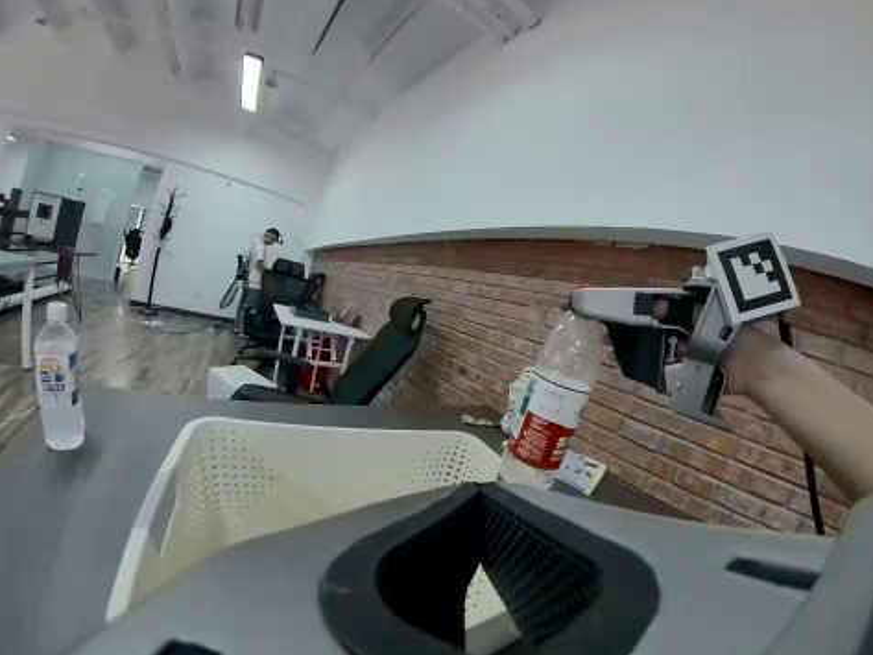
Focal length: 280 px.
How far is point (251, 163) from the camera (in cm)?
311.9
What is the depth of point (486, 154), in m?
1.12
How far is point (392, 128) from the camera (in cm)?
216.5
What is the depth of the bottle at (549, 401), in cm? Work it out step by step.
True size: about 5.3 cm
Edge pixels: (530, 393), (578, 413)
Apparent size = sqrt((578 - 530)^2 + (413 - 393)^2) = 52 px
Depth = focal length * true size / apparent size = 280 * 5.3 / 52 = 28.5 cm
